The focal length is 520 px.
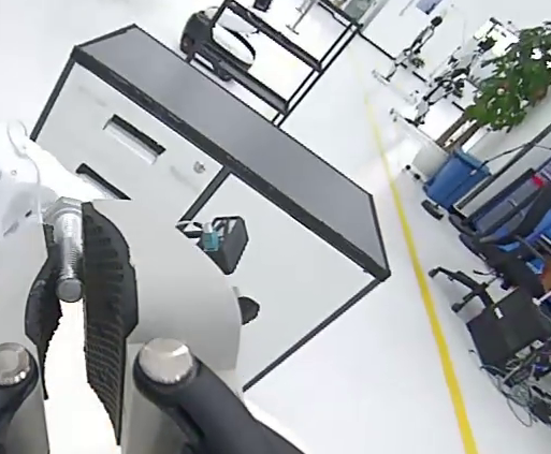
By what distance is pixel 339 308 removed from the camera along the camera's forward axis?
3.609 ft

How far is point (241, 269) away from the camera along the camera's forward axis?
1050 mm

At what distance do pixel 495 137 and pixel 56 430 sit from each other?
569.7 centimetres

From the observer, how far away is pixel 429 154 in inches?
223.21

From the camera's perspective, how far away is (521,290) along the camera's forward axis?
3804 millimetres

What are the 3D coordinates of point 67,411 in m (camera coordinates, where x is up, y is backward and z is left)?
(-0.236, -0.602, 0.260)

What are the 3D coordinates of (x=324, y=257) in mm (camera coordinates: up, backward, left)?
(-60, -1032, -79)

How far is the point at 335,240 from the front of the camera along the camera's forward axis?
1019 millimetres

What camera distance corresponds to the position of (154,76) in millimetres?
1002

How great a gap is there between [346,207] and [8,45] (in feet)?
6.978

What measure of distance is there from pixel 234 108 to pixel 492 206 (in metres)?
4.516

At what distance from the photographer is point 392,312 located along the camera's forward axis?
3267 millimetres

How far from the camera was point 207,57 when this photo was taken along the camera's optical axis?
10.144ft

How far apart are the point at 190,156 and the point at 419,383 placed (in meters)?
2.327

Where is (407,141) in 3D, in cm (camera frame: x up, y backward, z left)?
(92.8, -631.7, -136.0)

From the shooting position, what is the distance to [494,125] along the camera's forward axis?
5466 mm
